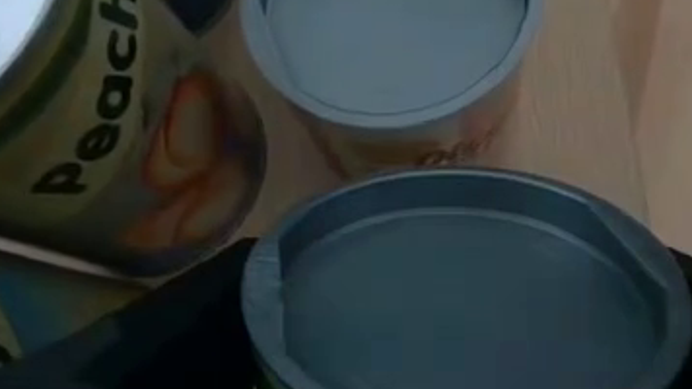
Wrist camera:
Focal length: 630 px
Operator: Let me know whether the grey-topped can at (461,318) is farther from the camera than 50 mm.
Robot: yes
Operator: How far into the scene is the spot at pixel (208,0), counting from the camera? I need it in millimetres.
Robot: 192 mm
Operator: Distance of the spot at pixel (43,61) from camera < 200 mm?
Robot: yes
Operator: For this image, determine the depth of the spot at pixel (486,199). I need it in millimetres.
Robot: 108 mm
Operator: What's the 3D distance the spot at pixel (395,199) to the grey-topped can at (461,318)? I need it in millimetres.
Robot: 24 mm
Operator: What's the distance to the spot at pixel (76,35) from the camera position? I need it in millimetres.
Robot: 99 mm
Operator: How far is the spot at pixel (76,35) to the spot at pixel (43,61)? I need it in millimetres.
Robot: 7 mm
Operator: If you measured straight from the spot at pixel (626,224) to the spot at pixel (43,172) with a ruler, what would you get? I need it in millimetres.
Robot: 97 mm
